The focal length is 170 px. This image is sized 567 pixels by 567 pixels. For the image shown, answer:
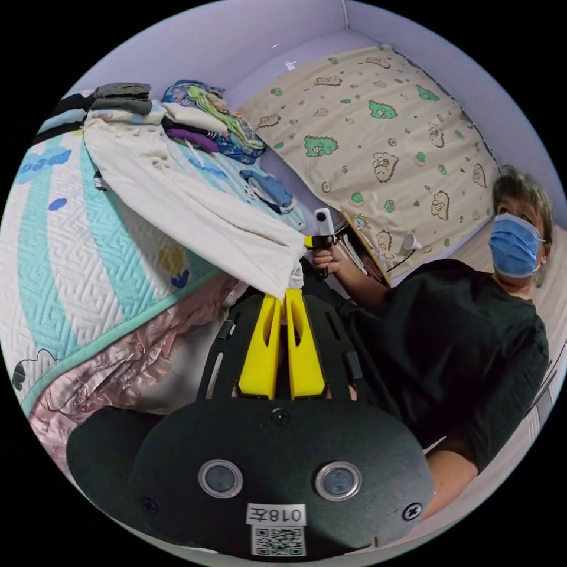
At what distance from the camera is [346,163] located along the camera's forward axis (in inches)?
37.93

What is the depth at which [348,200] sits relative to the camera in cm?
110.3

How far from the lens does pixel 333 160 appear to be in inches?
38.33

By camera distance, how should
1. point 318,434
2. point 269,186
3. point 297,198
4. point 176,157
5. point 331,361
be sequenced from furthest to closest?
point 297,198, point 269,186, point 176,157, point 331,361, point 318,434

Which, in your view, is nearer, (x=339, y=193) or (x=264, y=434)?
(x=264, y=434)

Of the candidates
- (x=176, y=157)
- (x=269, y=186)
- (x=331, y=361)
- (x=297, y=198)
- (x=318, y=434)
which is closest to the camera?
(x=318, y=434)

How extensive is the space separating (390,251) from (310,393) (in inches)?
54.33

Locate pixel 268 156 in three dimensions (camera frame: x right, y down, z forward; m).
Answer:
(-0.141, -1.118, 1.139)

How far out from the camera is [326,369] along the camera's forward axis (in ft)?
0.22

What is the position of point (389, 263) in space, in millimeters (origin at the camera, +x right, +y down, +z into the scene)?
(814, -200, 1140)

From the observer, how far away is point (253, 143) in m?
0.97

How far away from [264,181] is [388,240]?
3.236 feet

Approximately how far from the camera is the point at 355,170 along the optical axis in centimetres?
96.7

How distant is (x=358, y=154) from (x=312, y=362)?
4.618ft

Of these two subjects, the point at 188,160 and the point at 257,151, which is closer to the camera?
the point at 188,160

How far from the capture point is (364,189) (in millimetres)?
1021

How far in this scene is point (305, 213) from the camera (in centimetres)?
127.7

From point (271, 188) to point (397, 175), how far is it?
0.93 meters

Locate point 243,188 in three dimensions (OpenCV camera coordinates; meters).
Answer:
(-0.220, -0.534, 0.774)

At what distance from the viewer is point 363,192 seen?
1.04 m

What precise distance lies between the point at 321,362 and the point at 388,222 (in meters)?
1.34

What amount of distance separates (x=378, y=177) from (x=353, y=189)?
216 millimetres

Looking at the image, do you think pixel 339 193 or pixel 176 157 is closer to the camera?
pixel 176 157
